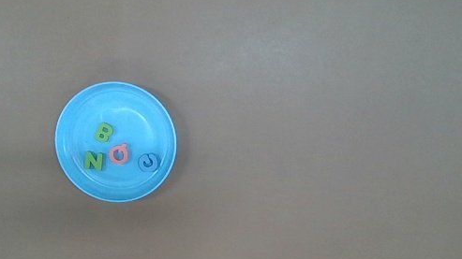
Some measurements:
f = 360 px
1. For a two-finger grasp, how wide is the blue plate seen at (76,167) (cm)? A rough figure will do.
Approximately 20 cm
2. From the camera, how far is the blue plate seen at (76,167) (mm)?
Approximately 610 mm
